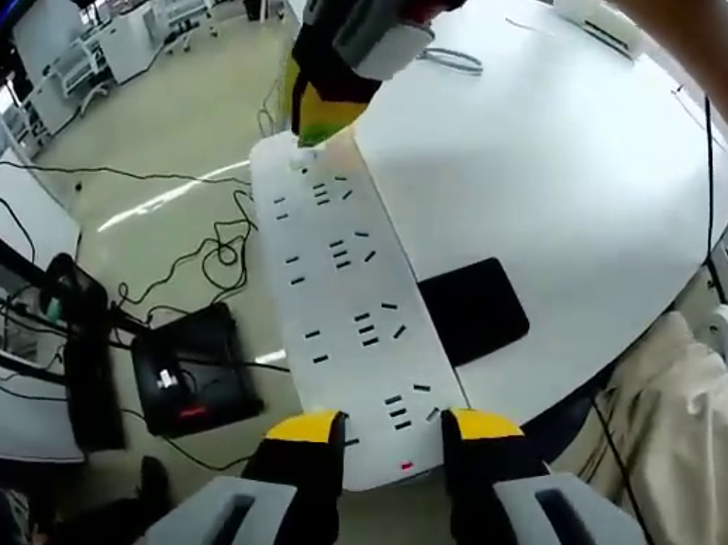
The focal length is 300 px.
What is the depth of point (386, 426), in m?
0.122
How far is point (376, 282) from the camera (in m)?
0.148
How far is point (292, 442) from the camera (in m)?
0.078
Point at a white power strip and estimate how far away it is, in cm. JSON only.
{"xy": [365, 354], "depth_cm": 13.5}
